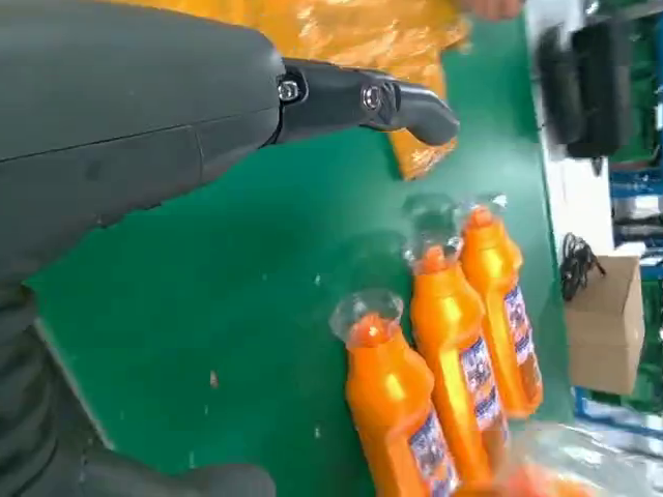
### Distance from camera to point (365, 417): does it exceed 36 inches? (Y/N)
N.

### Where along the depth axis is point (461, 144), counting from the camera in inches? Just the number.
22.6

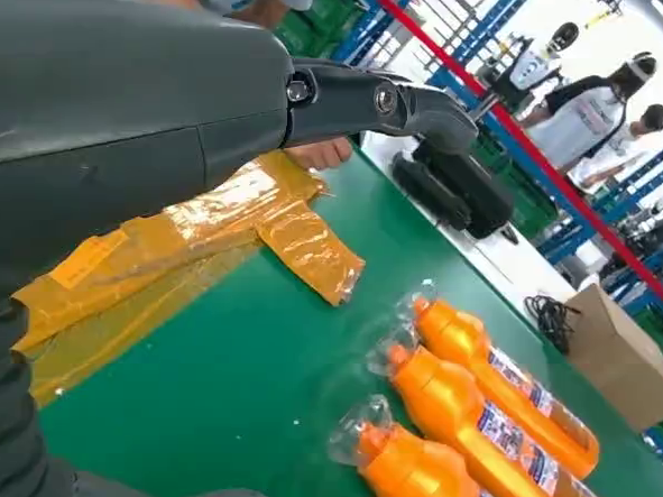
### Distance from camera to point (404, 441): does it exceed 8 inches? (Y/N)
Y.

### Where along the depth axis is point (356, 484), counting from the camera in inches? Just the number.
15.2

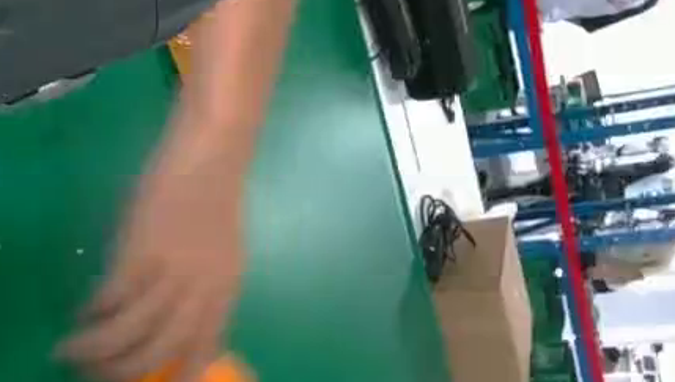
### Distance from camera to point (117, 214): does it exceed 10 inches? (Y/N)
Y.

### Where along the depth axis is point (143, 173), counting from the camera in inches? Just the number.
18.8

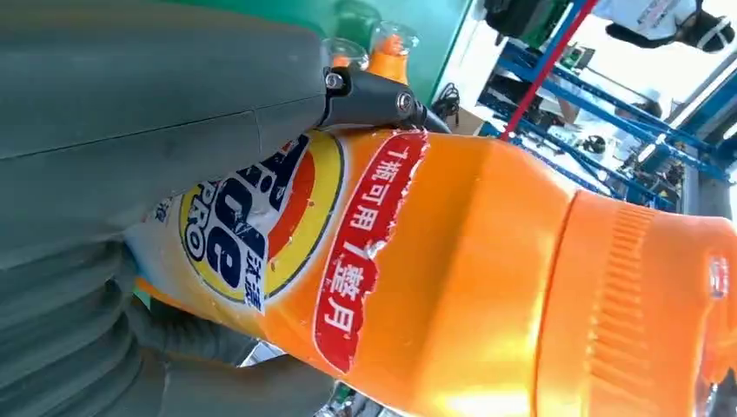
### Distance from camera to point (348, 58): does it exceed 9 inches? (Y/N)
Y.

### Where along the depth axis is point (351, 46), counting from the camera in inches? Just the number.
17.4

